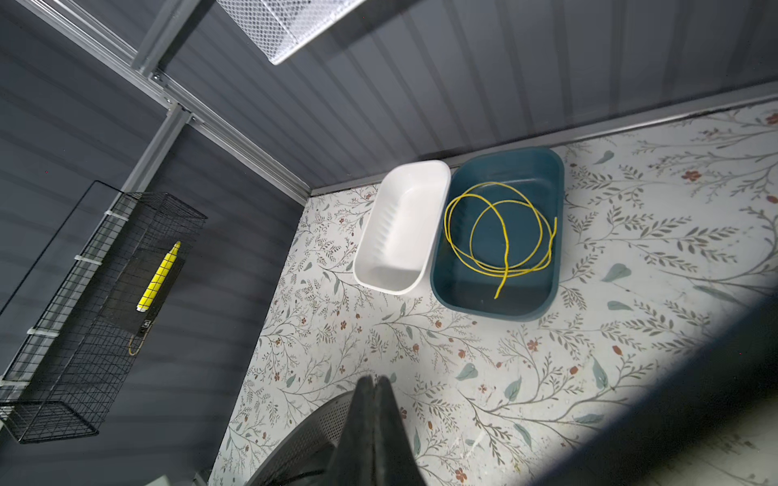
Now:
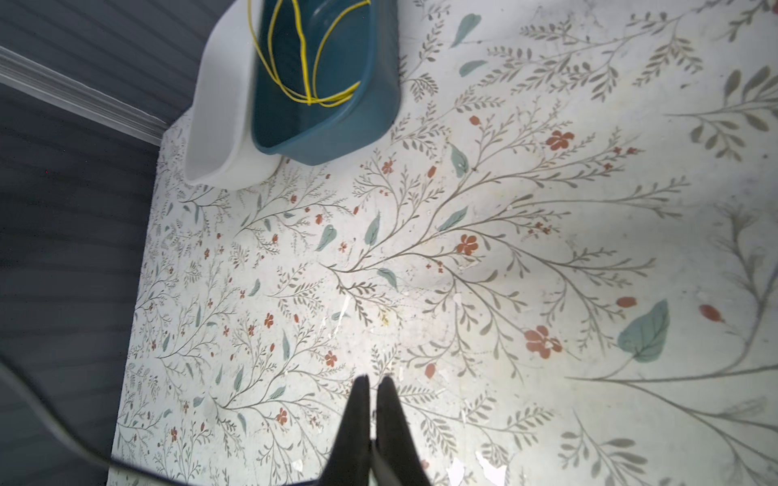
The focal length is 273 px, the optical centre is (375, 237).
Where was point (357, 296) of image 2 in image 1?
[492, 436]
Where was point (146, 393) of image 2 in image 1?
[264, 415]
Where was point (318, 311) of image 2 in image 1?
[453, 429]
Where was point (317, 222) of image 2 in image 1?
[460, 356]
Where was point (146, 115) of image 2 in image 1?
[299, 180]
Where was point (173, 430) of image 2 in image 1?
hidden
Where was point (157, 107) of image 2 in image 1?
[312, 180]
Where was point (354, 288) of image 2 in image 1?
[490, 428]
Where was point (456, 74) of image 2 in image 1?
[604, 305]
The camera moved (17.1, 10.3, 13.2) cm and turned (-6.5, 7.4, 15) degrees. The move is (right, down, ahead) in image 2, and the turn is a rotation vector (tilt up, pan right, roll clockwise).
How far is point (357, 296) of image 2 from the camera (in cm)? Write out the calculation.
In image 1: (492, 436)
Lens distortion: small, but non-square pixels can throw off triangulation
Depth by eye: about 25.9 cm
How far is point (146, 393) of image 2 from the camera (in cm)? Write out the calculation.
In image 1: (264, 415)
Lens distortion: small, but non-square pixels can throw off triangulation
Depth by eye: about 47.1 cm
